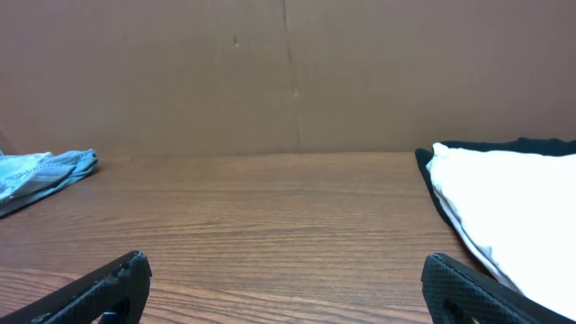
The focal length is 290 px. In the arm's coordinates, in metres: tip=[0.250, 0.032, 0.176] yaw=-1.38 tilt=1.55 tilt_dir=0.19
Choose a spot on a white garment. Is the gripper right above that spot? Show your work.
White garment: pixel (505, 190)
Where the gripper would land: below the image
Gap right in the image ≈ 0.278 m
Gap up in the image ≈ 0.262 m
Image right, in the arm's axes = (cos(yaw), sin(yaw)) = (cos(-1.38), sin(-1.38)) = (0.190, -0.982)
Image up, in the arm's axes = (-sin(yaw), cos(yaw)) = (0.982, 0.190)
Move = gap right · image right + gap up · image up = 0.278 · (0.190, -0.982) + 0.262 · (0.982, 0.190) = (0.310, -0.223) m
New position = tip + move = (0.250, 0.032) + (0.310, -0.223) = (0.560, -0.191) m
Length of the move = √(0.310² + (-0.223)²) = 0.382 m
Lined up (within 0.02 m)? 0.382 ≥ 0.02, so no
